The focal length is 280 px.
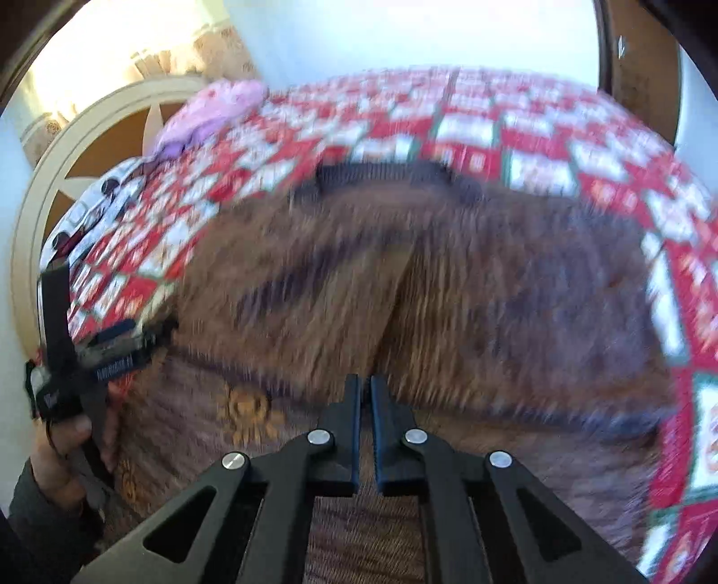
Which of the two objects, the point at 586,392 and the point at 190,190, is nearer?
the point at 586,392

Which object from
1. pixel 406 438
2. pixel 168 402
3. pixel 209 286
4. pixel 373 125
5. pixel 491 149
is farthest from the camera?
pixel 373 125

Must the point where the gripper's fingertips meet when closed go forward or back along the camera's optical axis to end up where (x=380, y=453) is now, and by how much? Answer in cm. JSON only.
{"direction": "back", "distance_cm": 6.4}

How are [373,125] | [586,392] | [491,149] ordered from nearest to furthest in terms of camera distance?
[586,392]
[491,149]
[373,125]

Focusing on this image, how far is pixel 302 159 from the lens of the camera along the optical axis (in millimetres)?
374

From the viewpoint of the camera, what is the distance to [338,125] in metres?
0.434

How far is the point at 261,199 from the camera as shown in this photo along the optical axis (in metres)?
0.289

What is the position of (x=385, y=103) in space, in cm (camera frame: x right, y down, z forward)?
(4.9, -42.9, 45.8)

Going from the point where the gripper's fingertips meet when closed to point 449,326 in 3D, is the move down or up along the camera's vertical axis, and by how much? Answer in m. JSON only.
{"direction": "up", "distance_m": 0.027}

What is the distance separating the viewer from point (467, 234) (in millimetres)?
184

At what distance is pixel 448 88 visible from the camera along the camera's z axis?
1.563ft

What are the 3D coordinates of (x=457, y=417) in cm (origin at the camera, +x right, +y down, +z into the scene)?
(4.7, 5.3, 12.2)

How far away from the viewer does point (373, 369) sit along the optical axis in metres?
0.144

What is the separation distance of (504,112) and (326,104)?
1.487 ft

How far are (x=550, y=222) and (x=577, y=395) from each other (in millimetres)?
130

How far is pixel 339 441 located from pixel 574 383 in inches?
4.97

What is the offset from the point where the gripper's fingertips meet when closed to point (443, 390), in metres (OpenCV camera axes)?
(0.040, 0.004, 0.002)

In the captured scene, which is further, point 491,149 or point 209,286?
point 491,149

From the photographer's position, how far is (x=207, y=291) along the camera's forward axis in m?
0.220

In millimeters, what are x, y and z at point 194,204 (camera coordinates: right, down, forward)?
(-293, -183, 393)

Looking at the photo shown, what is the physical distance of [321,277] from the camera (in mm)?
190

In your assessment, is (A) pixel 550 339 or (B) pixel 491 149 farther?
(B) pixel 491 149

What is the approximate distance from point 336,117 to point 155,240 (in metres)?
0.427

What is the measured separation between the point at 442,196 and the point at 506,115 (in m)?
0.299

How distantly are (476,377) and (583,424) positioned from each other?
6.8cm

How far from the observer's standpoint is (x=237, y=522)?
0.042 metres

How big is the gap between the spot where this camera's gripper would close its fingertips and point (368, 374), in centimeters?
1.3
